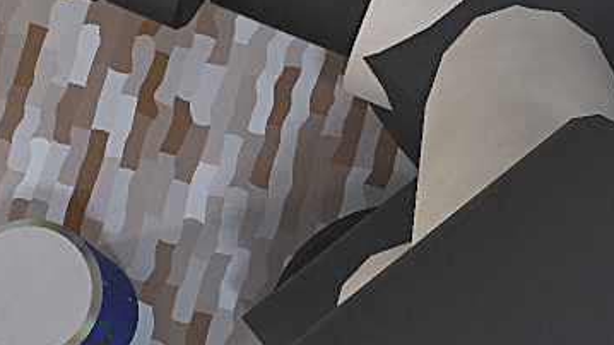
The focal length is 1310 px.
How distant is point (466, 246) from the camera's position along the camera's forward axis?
0.355 m

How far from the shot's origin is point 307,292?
0.567 meters

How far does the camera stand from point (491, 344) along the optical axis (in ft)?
1.090

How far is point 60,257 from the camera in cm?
57.4

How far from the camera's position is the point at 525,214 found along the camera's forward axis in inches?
13.87

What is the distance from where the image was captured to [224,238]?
2.291ft

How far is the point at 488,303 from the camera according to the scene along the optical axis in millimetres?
338

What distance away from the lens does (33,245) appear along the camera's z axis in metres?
0.576
